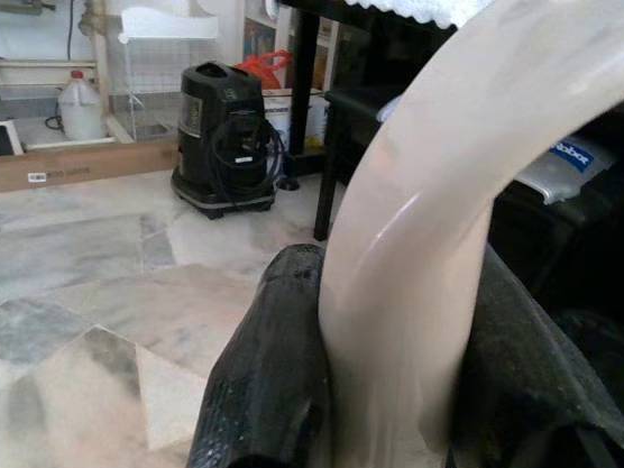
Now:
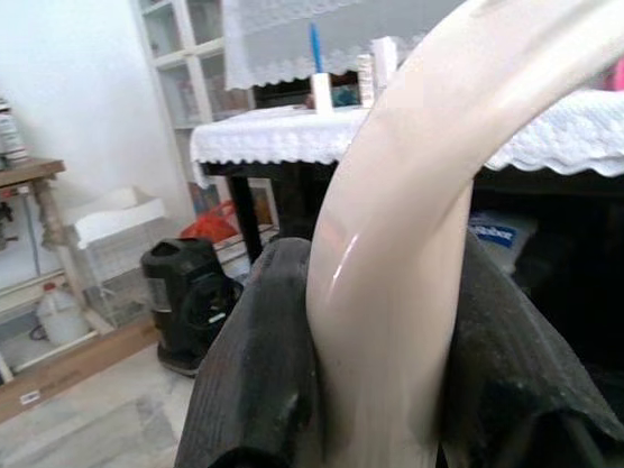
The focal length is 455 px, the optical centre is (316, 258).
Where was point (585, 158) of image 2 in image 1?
out of view
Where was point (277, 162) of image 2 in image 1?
[365, 6]
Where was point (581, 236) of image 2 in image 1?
out of view
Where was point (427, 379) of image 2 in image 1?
on the gripper
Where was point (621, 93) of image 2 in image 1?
out of view
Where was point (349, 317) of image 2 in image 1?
moved
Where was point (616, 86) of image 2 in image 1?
out of view
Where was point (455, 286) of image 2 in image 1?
on the gripper
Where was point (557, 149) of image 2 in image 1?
out of view
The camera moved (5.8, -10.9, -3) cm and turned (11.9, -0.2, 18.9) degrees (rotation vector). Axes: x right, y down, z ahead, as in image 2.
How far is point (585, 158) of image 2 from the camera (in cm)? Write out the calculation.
Match in image 1: out of view, so can't triangulate
Estimated depth ≈ 69.7 cm
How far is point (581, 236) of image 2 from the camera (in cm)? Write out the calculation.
Match in image 1: out of view, so can't triangulate
Estimated depth ≈ 89.8 cm
